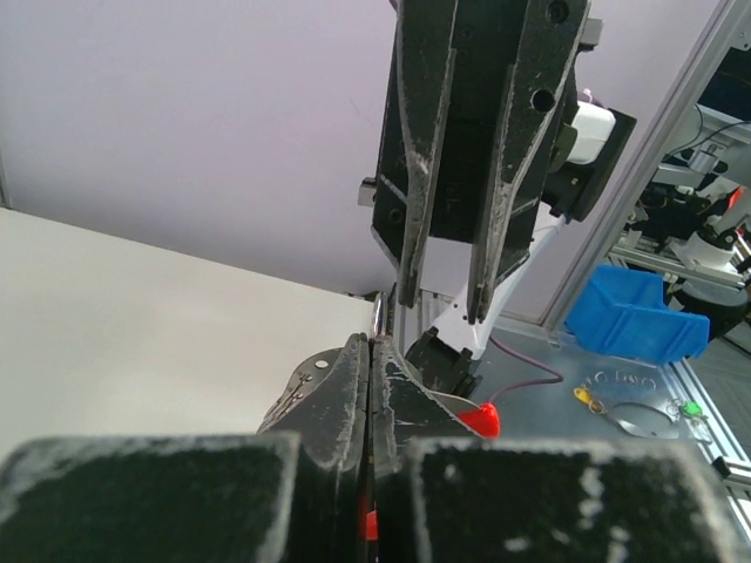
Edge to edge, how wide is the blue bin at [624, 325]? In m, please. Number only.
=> 0.239
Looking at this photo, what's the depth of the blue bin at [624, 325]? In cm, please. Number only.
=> 87.8
